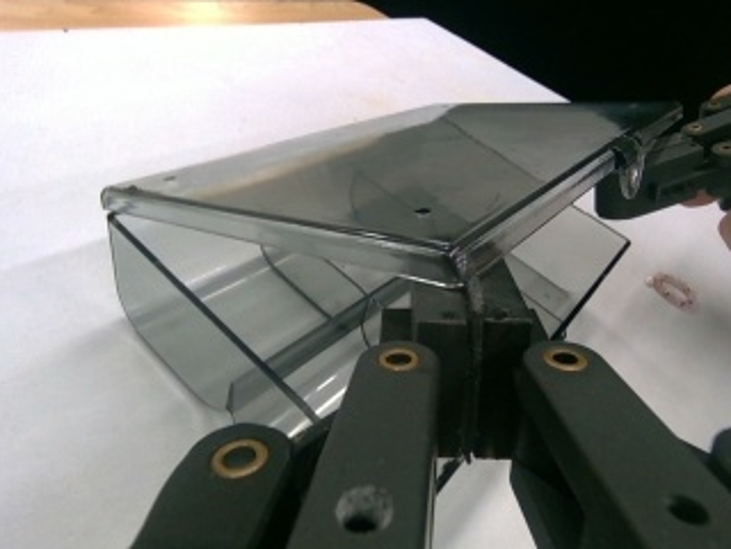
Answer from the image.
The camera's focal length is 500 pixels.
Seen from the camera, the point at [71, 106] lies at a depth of 26.7 centimeters.
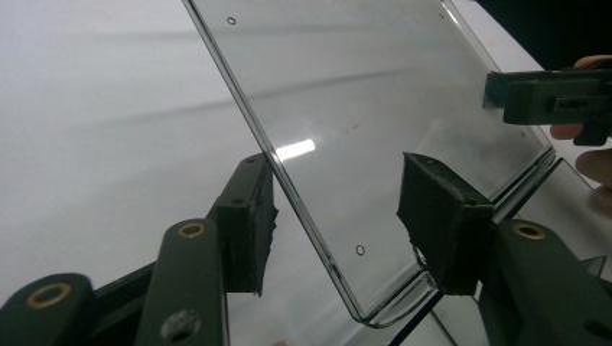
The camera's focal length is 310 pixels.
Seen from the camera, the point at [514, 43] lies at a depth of 43.0 centimeters.
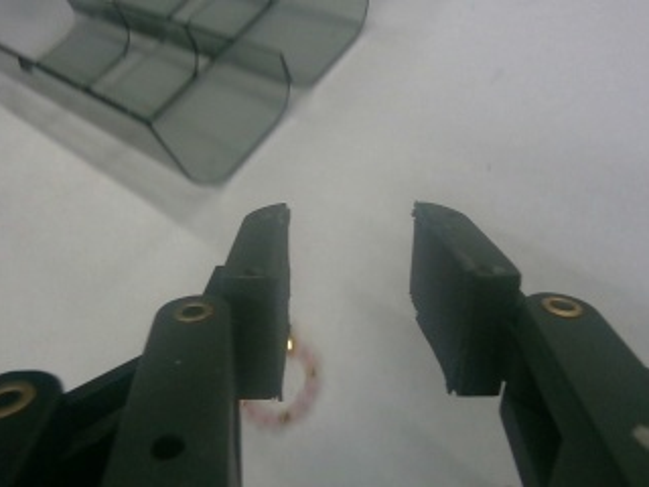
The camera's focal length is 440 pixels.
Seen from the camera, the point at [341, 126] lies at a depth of 18.3 centimeters.
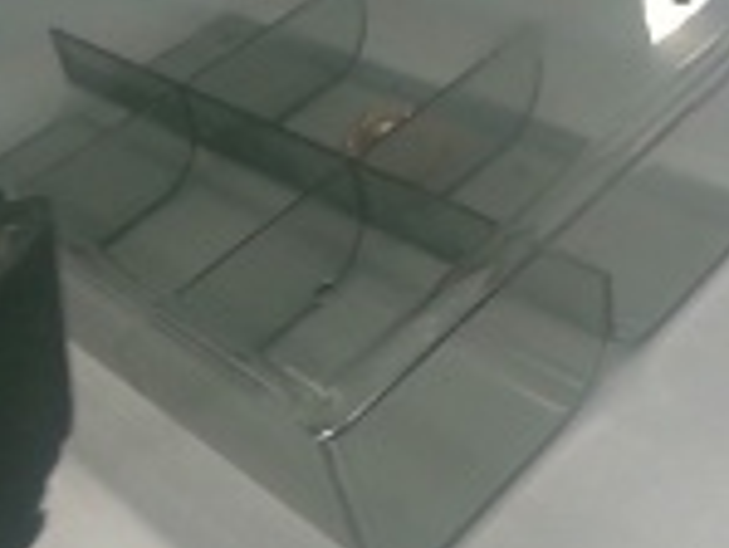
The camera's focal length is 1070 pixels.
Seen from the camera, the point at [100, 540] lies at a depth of 18.8 centimeters.
